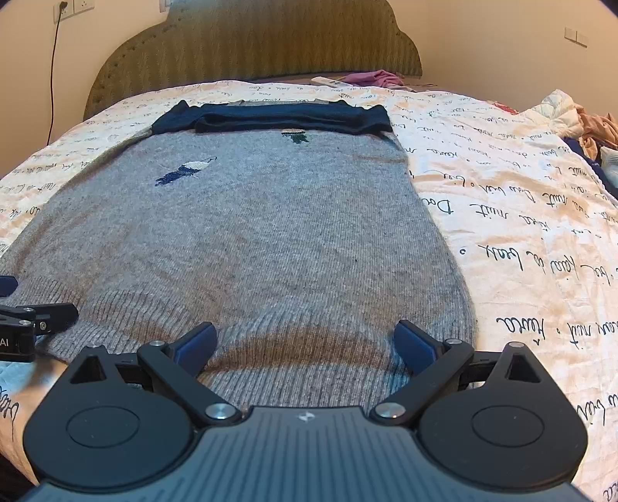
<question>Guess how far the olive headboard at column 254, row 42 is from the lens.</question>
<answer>38.7 inches.</answer>
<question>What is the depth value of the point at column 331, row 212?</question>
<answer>8.6 inches.</answer>
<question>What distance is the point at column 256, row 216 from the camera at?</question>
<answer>8.4 inches.</answer>
